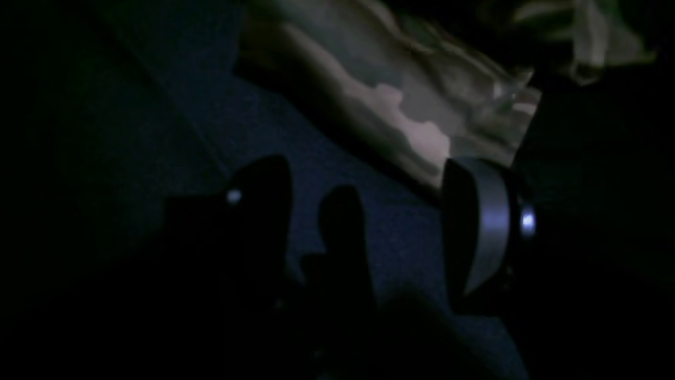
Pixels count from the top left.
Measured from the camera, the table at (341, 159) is 20.6 cm away.
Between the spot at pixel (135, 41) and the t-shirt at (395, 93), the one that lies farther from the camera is the spot at pixel (135, 41).
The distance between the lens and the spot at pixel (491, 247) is 7.4 cm.
